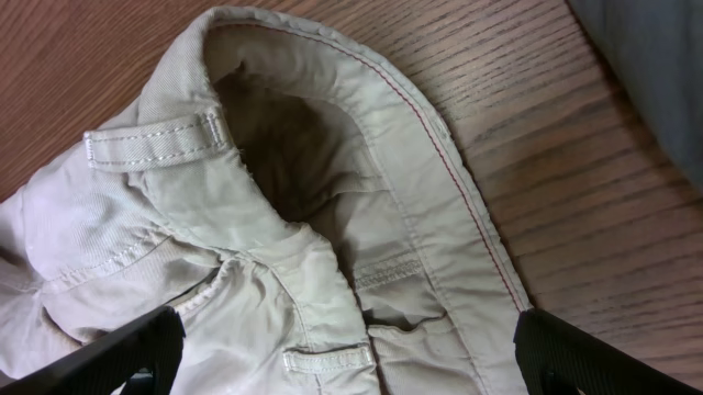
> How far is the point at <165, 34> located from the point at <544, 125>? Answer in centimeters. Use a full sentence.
The straight-line distance between the point at <165, 34> and the point at <544, 125> is 22.5 centimeters.
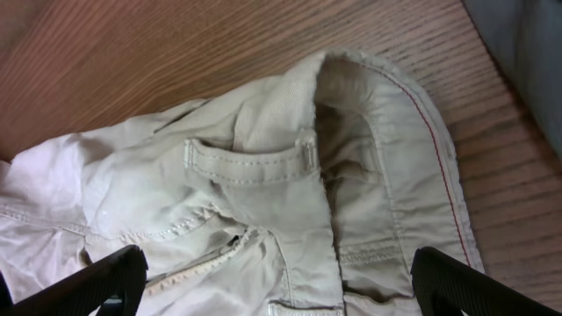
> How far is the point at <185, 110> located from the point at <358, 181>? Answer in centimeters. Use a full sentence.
The straight-line distance between the point at <185, 110> and the point at <358, 181> is 14.7 centimeters.
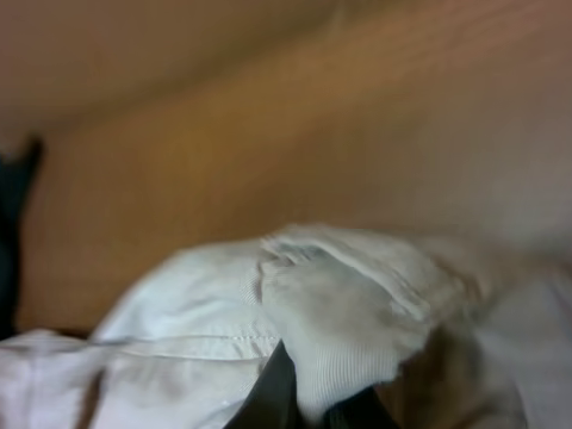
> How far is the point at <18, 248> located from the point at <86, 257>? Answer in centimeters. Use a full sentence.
The straight-line distance between the point at <18, 248> and the point at <86, 257> is 14.4 centimeters.
